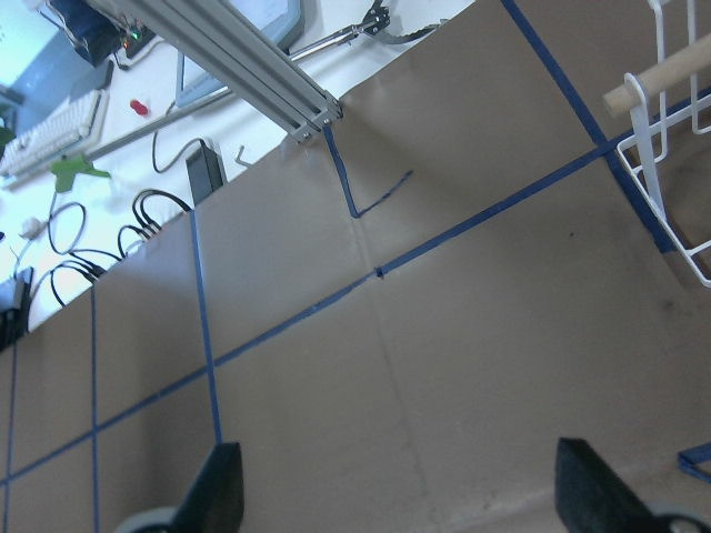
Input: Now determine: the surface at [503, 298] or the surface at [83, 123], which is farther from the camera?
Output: The surface at [83, 123]
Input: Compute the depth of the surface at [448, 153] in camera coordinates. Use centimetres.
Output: 52.3 centimetres
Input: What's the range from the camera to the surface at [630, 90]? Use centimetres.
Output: 25.6 centimetres
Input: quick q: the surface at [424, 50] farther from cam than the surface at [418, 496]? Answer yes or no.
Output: Yes
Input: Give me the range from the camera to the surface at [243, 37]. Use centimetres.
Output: 49.9 centimetres
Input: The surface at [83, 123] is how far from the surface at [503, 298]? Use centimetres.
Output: 105.0 centimetres
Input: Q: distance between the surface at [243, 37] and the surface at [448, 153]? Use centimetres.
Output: 23.0 centimetres
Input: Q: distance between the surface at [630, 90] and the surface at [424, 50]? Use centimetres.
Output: 36.2 centimetres
